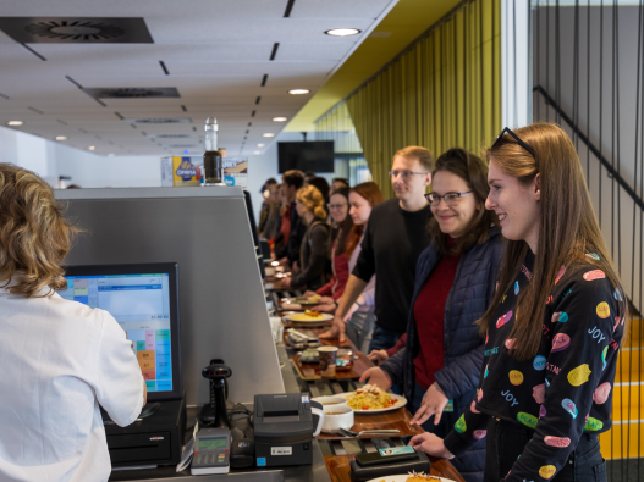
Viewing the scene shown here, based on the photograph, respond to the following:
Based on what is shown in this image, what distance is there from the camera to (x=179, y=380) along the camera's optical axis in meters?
1.74

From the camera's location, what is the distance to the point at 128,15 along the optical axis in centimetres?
328

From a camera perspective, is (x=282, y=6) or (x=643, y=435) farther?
(x=643, y=435)

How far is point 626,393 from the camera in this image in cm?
464

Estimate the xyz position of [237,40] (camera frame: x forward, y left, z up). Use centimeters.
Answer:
(387, 50, 119)

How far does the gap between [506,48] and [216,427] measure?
355 cm

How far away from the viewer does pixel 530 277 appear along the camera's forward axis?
1465mm

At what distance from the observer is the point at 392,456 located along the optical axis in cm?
157

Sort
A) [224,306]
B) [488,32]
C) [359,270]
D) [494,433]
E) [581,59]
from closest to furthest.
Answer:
1. [494,433]
2. [224,306]
3. [359,270]
4. [488,32]
5. [581,59]

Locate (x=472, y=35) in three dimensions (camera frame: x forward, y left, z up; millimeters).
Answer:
(5083, -1201, 1639)

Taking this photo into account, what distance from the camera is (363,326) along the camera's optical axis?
349 centimetres

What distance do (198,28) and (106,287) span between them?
2258 millimetres

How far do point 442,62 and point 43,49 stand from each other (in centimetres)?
343

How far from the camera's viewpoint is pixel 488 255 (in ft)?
6.99

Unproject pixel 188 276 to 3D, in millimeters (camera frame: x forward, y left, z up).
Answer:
(2003, 407, -109)

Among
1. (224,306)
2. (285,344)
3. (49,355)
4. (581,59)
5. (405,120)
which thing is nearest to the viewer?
(49,355)

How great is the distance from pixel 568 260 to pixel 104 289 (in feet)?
3.82

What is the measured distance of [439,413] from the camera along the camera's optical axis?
2.02 m

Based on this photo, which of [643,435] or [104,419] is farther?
[643,435]

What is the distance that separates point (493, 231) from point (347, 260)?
2.46m

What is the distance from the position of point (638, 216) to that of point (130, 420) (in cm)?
505

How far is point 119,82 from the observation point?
5.11m

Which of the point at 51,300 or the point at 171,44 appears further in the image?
the point at 171,44
